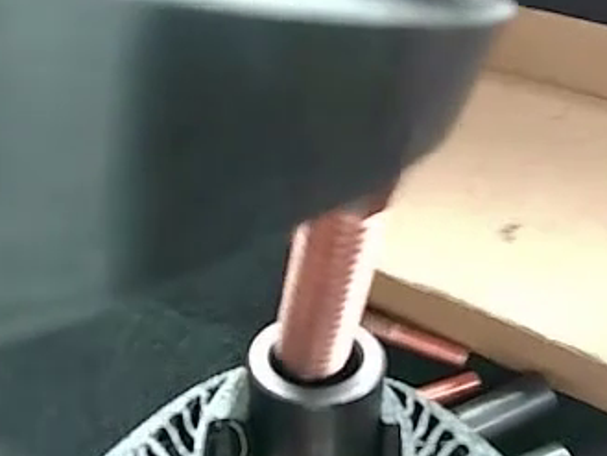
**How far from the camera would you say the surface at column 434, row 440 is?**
~11.3 cm

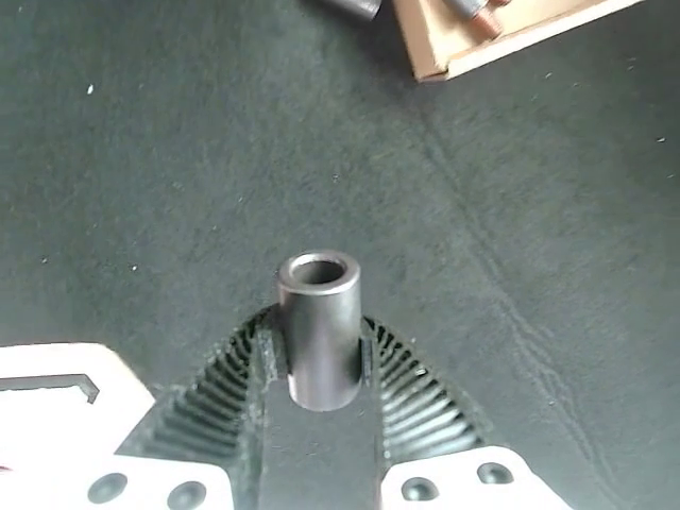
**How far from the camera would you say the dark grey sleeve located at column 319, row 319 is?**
~11.4 cm

